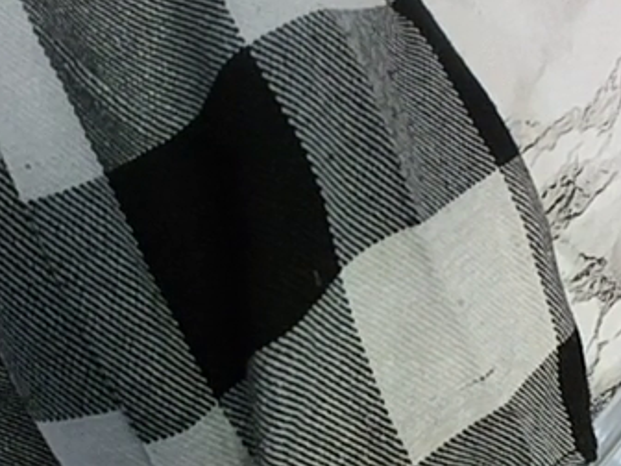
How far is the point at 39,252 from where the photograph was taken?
9.2cm

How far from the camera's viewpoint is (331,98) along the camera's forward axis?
0.102 m

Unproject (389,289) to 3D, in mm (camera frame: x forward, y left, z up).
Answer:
(103, -13, -9)

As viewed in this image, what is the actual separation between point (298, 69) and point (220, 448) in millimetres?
64

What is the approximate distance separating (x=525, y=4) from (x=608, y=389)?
0.121 meters

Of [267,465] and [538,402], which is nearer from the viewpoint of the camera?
[267,465]

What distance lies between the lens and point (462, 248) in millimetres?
110

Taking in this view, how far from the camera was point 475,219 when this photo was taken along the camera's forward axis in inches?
4.43

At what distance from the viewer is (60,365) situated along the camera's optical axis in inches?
3.70

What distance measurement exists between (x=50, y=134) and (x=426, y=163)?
6.4cm

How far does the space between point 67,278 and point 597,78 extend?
0.526 feet

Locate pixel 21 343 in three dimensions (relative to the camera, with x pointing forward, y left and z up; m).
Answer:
(0.094, 0.047, -0.018)

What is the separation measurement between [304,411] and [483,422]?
0.036 m

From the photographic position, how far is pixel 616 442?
18.9 centimetres

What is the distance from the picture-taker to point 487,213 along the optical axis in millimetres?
114

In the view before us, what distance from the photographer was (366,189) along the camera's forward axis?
0.103 metres

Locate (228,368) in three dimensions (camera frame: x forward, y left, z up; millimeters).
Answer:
(99, 13, -22)

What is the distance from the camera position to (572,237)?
17.0cm

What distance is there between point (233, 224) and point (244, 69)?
26mm
